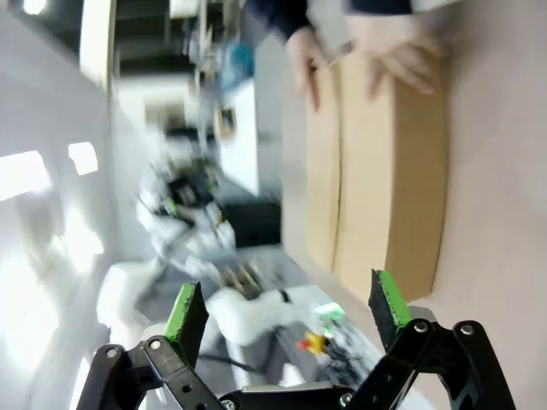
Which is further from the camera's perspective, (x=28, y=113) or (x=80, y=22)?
(x=80, y=22)

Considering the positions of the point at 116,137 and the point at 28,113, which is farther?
the point at 116,137

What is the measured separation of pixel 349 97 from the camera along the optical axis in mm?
403

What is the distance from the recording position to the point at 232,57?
3.64 metres

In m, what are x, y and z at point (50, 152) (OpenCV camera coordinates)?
(-2.108, -0.559, 2.374)

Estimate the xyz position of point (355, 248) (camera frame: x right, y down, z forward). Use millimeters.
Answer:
(116, 52, 434)

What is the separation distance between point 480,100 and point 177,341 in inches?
15.38

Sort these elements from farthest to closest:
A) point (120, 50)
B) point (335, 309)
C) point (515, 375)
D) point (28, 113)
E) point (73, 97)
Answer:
point (120, 50)
point (73, 97)
point (28, 113)
point (335, 309)
point (515, 375)

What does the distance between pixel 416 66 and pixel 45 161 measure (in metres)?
2.99

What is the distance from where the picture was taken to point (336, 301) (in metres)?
0.70

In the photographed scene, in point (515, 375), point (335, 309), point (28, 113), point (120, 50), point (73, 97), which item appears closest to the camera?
point (515, 375)

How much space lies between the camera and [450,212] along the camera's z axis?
0.37 metres

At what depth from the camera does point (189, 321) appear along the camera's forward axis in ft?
0.42

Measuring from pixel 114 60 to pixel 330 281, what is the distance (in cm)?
532.0

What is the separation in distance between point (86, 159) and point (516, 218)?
4105 millimetres

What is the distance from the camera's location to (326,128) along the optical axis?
1.587 ft

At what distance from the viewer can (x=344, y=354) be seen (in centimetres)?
90.4

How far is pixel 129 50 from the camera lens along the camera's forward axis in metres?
4.41

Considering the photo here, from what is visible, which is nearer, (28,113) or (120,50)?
(28,113)

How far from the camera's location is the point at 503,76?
0.26 meters

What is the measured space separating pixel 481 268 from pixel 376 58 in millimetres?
286

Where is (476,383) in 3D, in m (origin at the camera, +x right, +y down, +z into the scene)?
(0.060, 0.051, 0.068)

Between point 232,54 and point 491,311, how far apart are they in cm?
404.0
